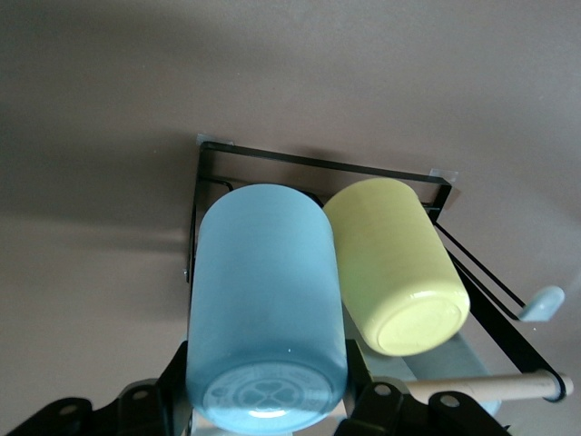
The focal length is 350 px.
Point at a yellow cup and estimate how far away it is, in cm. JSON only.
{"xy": [395, 269], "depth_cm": 17.0}
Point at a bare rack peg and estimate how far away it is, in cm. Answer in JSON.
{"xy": [543, 302], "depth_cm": 19.5}
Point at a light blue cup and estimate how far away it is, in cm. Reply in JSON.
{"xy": [269, 300], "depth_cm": 12.4}
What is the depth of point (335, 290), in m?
0.15
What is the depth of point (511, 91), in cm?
30.5
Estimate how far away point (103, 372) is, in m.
0.37
